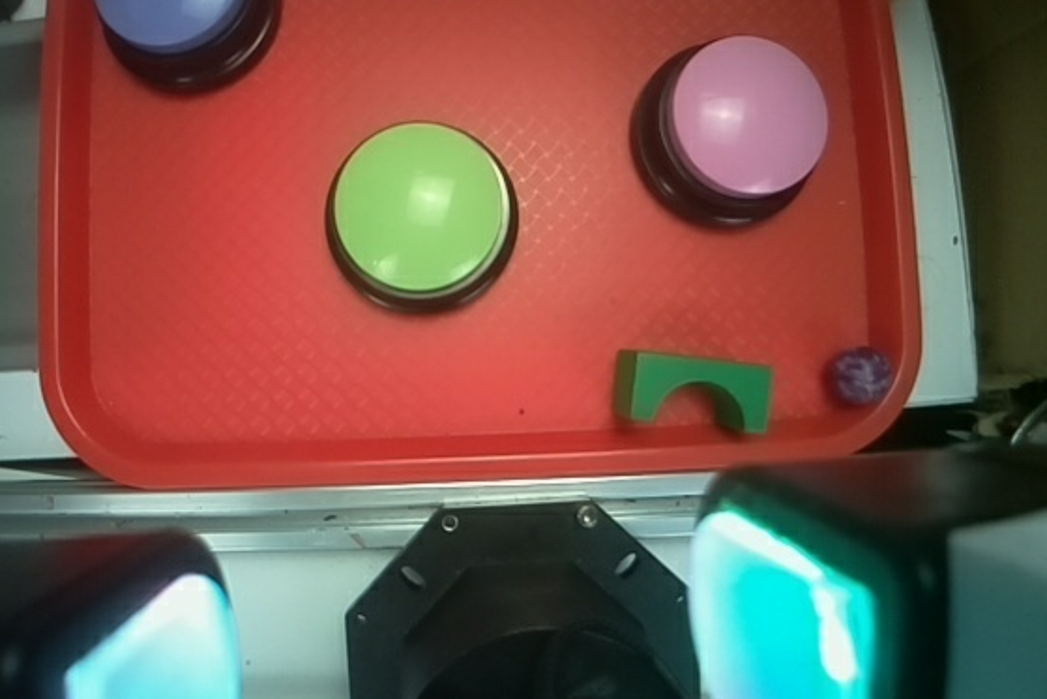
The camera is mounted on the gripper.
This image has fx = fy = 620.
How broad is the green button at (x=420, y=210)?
8.3 cm
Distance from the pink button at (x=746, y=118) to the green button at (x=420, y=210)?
14.8 cm
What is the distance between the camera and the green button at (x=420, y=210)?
26.1 cm
